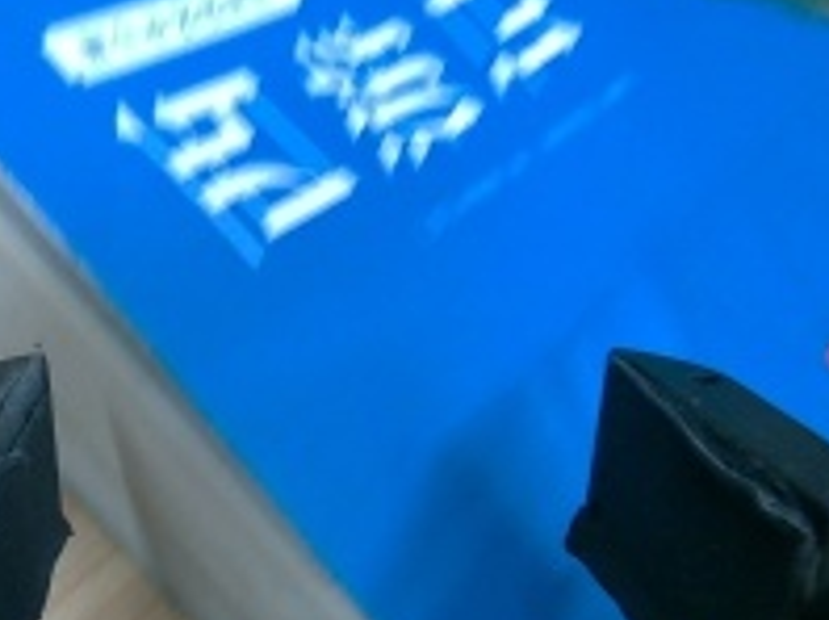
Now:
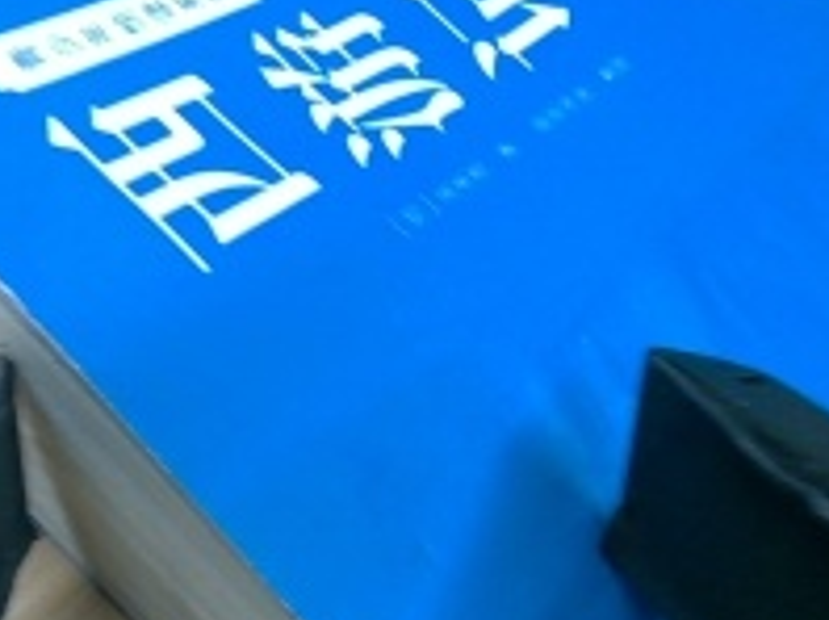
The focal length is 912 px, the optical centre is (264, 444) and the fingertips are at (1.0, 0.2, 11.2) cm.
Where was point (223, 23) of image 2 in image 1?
[269, 24]
